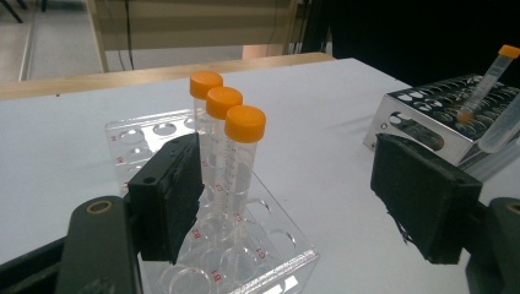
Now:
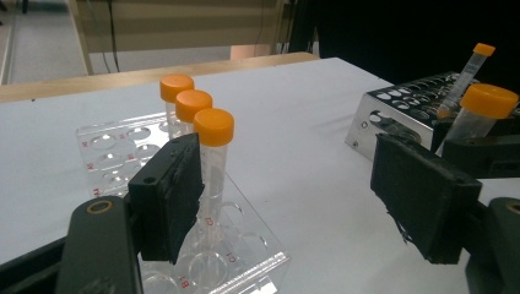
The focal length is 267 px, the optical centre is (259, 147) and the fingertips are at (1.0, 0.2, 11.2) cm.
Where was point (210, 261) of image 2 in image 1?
[240, 256]
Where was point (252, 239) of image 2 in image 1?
[279, 236]
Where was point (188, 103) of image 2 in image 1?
[219, 100]
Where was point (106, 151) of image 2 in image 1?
[133, 145]
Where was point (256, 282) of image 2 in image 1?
[284, 278]
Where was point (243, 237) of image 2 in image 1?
[271, 233]
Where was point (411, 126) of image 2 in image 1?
[434, 129]
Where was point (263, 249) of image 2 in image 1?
[291, 246]
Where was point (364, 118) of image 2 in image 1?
[384, 119]
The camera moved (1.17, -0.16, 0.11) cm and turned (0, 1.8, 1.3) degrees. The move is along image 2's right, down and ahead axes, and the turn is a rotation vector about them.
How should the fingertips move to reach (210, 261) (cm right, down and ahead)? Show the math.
Same point in image 1: (240, 256)
Lens distortion: small
With the camera's turn undone = (240, 256) rotated by (0, -1.8, -1.3) degrees = (234, 257)
Shift in x = 234 − 210 = 24 px
Pixels from centre = 234 − 259 = -25 px
Depth = (focal length × move right − pixels from centre × move ahead) ÷ shift = (267 × 1.17 − (-25) × 0.11) ÷ 24 = (312.39 − (-2.75)) ÷ 24 = 315.14 ÷ 24 = 13.1 cm
Right of the camera = (x − centre x) × depth ÷ focal length = (210 − 259) × 13.1 ÷ 267 = -2.4 cm
Down from the camera = (y − centre y) × depth ÷ focal length = (261 − 147) × 13.1 ÷ 267 = 5.6 cm
Offset = (right, down, depth) − fingertips = (-2.4, 5.6, 13.1) − (1.0, 0.2, 11.2) = (-3.4, 5.4, 1.9) cm
Is that point where the fingertips would close? no
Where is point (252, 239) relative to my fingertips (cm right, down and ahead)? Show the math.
Same point in image 1: (279, 236)
Lens distortion: small
With the camera's turn undone = (279, 236) rotated by (0, -1.8, -1.3) degrees = (273, 235)
Shift in x = 273 − 252 = 21 px
Pixels from centre = 273 − 259 = 14 px
Depth = (focal length × move right − pixels from centre × move ahead) ÷ shift = (267 × 1.17 − 14 × 0.11) ÷ 21 = (312.39 − 1.54) ÷ 21 = 310.85 ÷ 21 = 14.8 cm
Right of the camera = (x − centre x) × depth ÷ focal length = (252 − 259) × 14.8 ÷ 267 = -0.4 cm
Down from the camera = (y − centre y) × depth ÷ focal length = (239 − 147) × 14.8 ÷ 267 = 5.1 cm
Offset = (right, down, depth) − fingertips = (-0.4, 5.1, 14.8) − (1.0, 0.2, 11.2) = (-1.4, 4.9, 3.6) cm
Is that point where the fingertips would close? no
